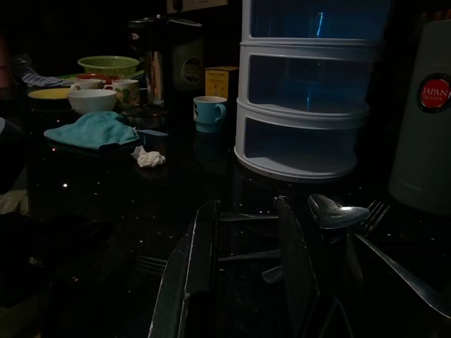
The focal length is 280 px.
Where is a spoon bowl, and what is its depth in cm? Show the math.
Position in the image: (337, 212)
Edge pixels: (309, 208), (359, 223)
Size in pixels = √((359 - 309)² + (223 - 208)²) = 52 px
True size ≈ 6.0 cm
Distance from the camera = focal length · true size / size in pixels = 280 · 6.0 / 52 = 32.3 cm
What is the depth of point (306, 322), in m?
0.067
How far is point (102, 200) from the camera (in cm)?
39.7
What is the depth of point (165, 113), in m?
0.742
